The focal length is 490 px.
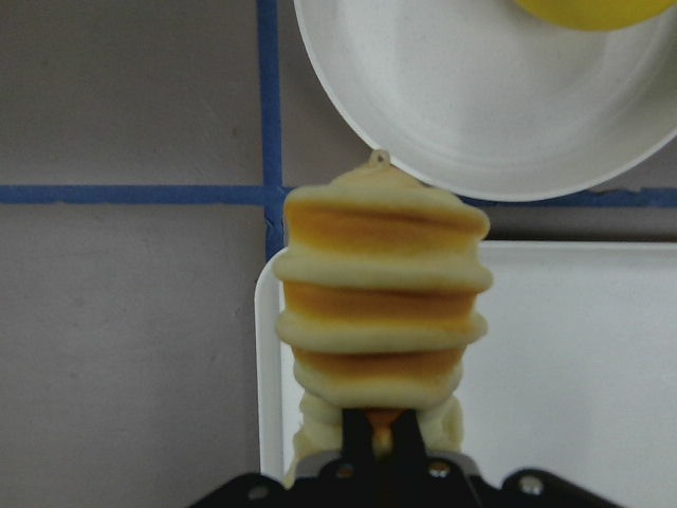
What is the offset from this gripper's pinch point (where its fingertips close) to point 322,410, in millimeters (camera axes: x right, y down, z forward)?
(-17, -13, -18)

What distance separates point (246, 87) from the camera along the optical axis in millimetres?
247

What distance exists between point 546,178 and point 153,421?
252 mm

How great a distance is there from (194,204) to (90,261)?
0.222 feet

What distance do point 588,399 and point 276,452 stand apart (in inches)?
6.94

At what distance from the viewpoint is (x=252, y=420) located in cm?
28.5

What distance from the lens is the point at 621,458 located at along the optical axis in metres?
0.276

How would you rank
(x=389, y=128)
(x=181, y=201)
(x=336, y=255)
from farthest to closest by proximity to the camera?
(x=181, y=201), (x=389, y=128), (x=336, y=255)

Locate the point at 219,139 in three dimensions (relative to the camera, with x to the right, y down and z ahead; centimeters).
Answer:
(-6.2, -5.9, 25.2)

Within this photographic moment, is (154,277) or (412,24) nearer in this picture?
(412,24)

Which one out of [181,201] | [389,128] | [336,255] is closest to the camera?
[336,255]

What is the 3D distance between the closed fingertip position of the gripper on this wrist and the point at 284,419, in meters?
0.131

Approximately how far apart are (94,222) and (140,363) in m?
0.083

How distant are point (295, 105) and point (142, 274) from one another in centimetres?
12.4

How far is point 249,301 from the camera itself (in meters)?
0.270

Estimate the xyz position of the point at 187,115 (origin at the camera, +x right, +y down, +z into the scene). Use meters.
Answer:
(-0.078, -0.070, 0.251)

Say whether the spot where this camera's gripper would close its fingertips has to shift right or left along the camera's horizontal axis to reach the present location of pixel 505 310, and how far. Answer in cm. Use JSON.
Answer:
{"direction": "right", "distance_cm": 7.6}

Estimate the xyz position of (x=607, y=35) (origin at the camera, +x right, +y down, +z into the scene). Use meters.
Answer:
(0.125, -0.102, 0.229)

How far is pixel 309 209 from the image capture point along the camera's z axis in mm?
134

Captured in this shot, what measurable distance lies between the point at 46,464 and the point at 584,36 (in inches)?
14.96

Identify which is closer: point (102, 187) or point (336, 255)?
point (336, 255)

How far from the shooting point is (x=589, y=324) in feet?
0.857

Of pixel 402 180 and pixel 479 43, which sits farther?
pixel 479 43

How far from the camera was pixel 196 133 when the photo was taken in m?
0.252

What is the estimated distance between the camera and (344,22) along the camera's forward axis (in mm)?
227

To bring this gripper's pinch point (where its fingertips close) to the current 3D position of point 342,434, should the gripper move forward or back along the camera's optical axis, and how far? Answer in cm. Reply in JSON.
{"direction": "back", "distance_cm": 2.2}

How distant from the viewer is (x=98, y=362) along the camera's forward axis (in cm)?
28.2
